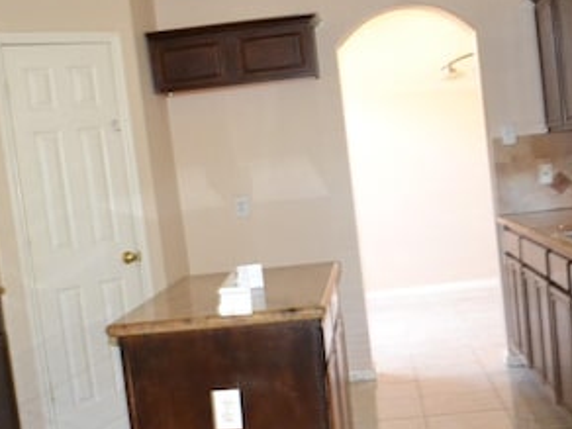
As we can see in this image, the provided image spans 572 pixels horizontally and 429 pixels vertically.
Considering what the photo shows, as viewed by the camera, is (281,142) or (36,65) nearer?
(36,65)

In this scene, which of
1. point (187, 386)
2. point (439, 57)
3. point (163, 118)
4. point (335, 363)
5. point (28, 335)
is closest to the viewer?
point (187, 386)

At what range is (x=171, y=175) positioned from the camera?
5191mm

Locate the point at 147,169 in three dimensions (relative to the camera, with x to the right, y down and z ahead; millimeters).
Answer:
(-730, -235, 4683)

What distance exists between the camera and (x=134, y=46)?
4.69 metres

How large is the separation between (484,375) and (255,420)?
107 inches

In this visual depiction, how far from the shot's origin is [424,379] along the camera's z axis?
5114 mm

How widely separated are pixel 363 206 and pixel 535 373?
3.45 metres

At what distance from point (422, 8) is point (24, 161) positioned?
2.48m

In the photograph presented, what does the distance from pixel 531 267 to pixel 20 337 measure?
251cm

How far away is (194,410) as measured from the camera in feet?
8.79

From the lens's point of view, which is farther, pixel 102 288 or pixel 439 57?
pixel 439 57

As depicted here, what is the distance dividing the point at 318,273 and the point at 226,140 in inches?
82.5

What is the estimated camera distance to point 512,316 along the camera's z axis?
509cm

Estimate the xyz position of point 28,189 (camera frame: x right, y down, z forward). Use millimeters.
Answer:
(-1251, -121, 4301)

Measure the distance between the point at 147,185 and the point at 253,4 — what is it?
1366 millimetres

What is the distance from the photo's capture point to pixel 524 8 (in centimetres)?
517

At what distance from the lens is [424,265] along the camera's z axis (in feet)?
26.3

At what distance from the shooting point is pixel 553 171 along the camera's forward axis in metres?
5.15

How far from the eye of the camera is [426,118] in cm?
791

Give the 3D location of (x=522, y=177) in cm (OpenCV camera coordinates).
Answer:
(139, -22, 517)

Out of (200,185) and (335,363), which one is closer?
(335,363)

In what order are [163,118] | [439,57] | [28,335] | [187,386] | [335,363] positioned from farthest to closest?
[439,57] > [163,118] > [28,335] > [335,363] > [187,386]
